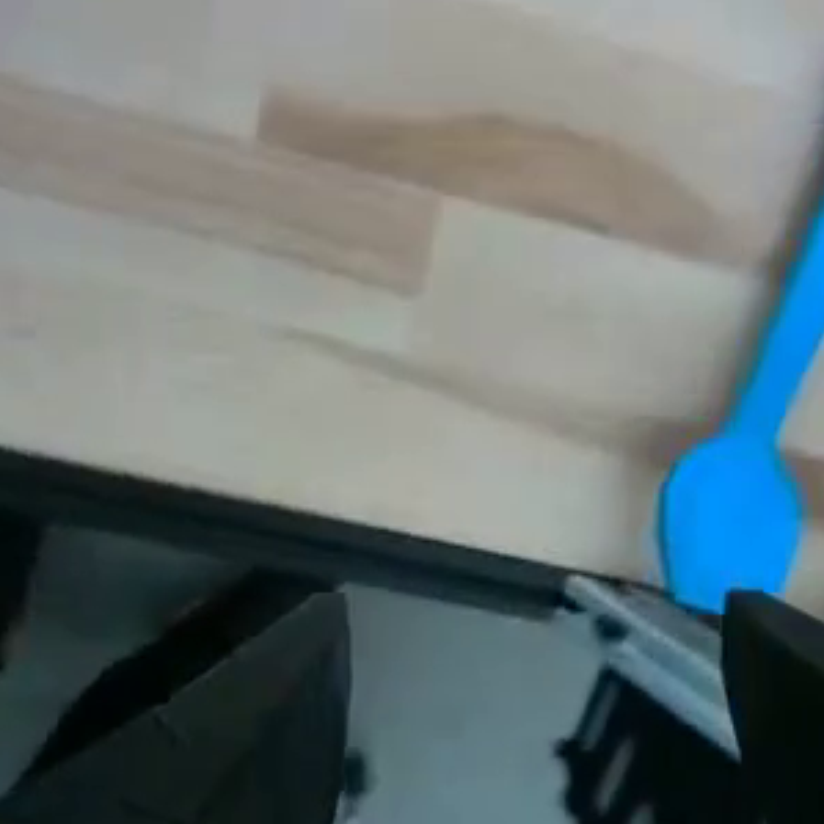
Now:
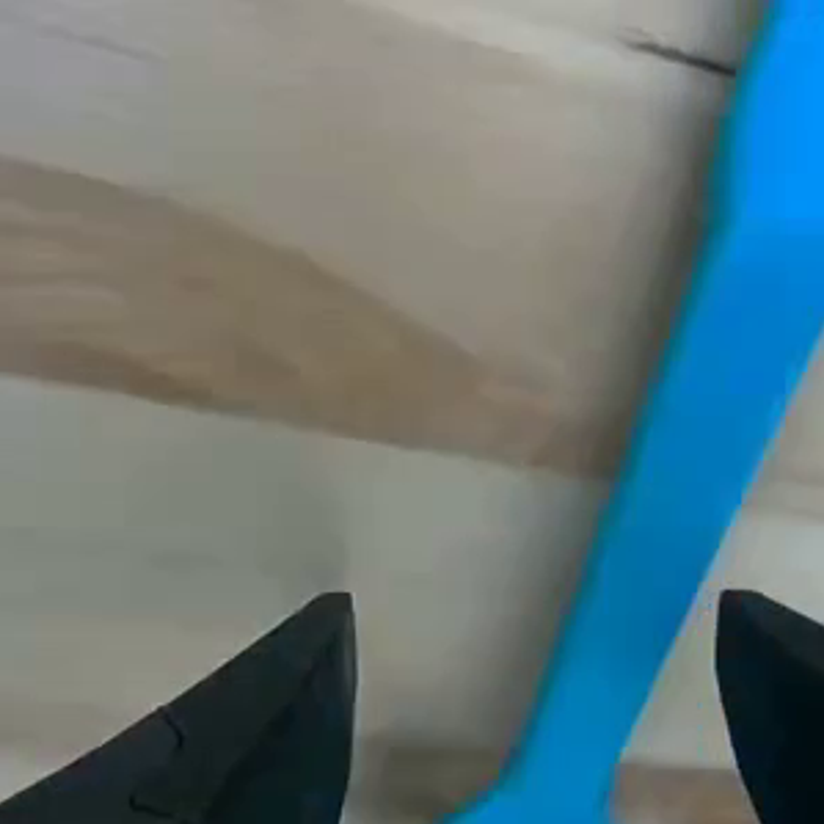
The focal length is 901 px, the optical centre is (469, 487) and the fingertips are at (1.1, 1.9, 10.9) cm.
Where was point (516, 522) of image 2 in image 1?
[732, 301]
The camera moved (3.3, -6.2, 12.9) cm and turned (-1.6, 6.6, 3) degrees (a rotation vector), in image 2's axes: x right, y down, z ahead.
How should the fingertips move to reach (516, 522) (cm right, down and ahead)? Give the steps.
In image 1: (732, 301)
Lens distortion: small
Corrected for the turn = (732, 301) rotated by (1.6, -6.6, -3) degrees = (613, 269)
Disparity in y = 269 - 522 = -253 px
Pixels from centre = 269 - 487 = -218 px
Depth = (focal length × move down - pixels from centre × move ahead) / disparity = (901 × (-6.2) - (-218) × 12.9) / (-253) = (-5586.2 - (-2812.2)) / (-253) = -2774 / (-253) = 11.0 cm
Right of the camera = (x - centre x) × depth / focal length = (516 - 469) × 11.0 / 901 = 0.6 cm
Down from the camera = (y - centre y) × depth / focal length = (522 - 487) × 11.0 / 901 = 0.4 cm
Offset = (right, down, depth) - fingertips = (0.6, 0.4, 11.0) - (1.1, 1.9, 10.9) = (-0.5, -1.5, 0.1) cm
Would closing now pinch that exact spot? maybe
